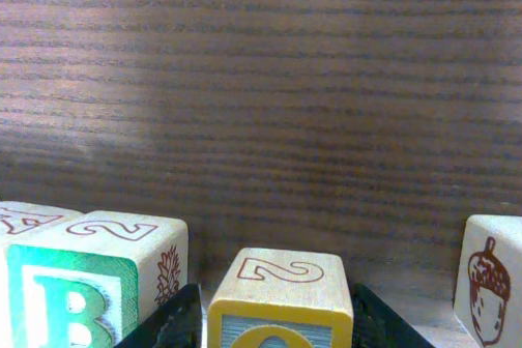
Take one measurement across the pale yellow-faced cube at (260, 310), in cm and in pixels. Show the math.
True span: about 3.0 cm
Endpoints: (208, 310), (352, 310)
Apparent span = 352 - 208 = 144 px
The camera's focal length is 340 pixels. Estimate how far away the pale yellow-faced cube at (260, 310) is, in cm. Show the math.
Depth = focal length * true span / apparent span = 340 * 3.0 / 144 = 7.1 cm
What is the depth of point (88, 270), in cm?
7.0
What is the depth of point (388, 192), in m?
0.090
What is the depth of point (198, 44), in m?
0.089
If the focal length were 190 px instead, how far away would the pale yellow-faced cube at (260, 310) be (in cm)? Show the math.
Depth = focal length * true span / apparent span = 190 * 3.0 / 144 = 4.0 cm
